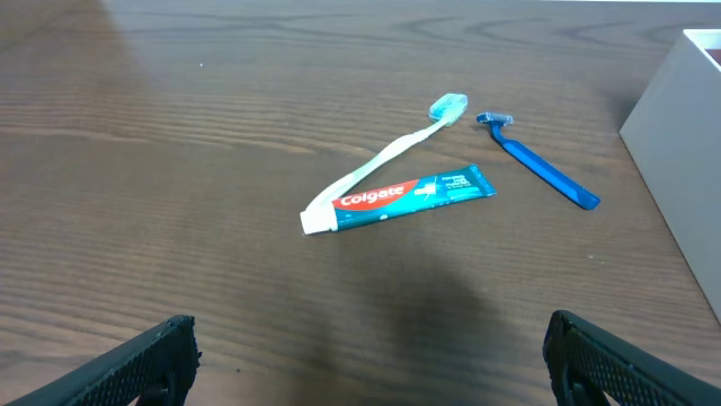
### Which is closer to the end-of-arm tool, the toothpaste seen at 454,186 or the blue disposable razor seen at 497,120? Format: JSON
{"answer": "toothpaste"}

